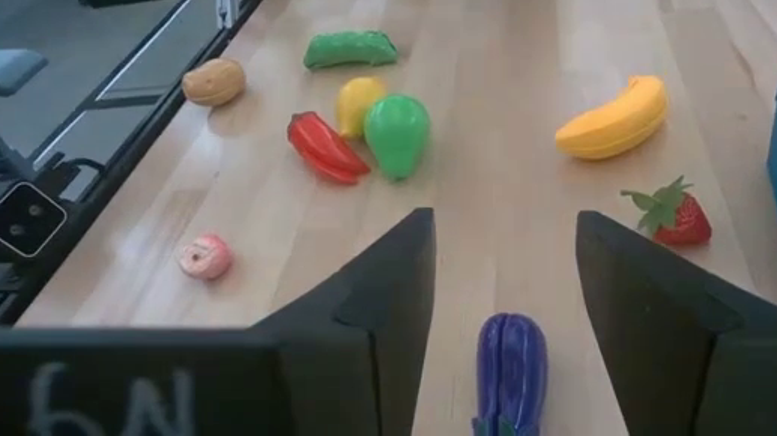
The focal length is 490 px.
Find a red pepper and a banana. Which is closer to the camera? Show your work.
Red pepper: at (317, 142), depth ~ 37.6 cm
Banana: at (612, 128), depth ~ 32.7 cm
Compare the depths: 32.7 < 37.6
Closer: banana
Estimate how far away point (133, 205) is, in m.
0.395
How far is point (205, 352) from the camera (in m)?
0.034
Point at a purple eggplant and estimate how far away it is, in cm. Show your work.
Pixel: (511, 352)
Opposite edges: (477, 373), (546, 378)
Span in the image = sqrt((546 - 477)**2 + (378 - 373)**2) = 69 px
True span ~ 3.2 cm
Depth = focal length * true span / span in the image = 490 * 3.2 / 69 = 22.7 cm
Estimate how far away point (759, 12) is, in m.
0.432
